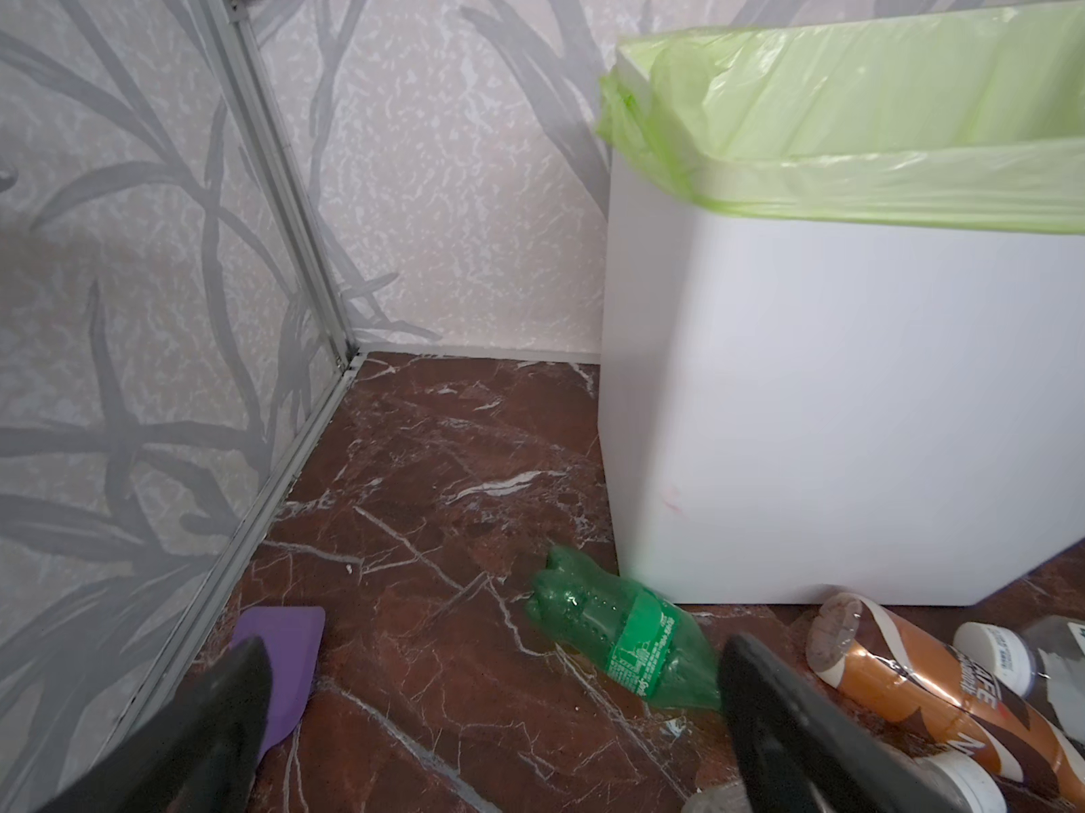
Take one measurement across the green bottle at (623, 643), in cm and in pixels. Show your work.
Actual size ≈ 6.0 cm
Edges: (603, 673), (657, 595)
Apparent size = √((657 - 603)² + (673 - 595)²) = 95 px
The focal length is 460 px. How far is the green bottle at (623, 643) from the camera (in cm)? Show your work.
Depth = focal length × actual size / apparent size = 460 × 6.0 / 95 = 29.1 cm
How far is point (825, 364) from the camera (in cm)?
19.2
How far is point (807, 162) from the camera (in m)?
0.142
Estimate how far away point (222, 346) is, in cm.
47.5
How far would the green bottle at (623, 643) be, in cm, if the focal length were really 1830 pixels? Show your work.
Depth = focal length × actual size / apparent size = 1830 × 6.0 / 95 = 115.6 cm
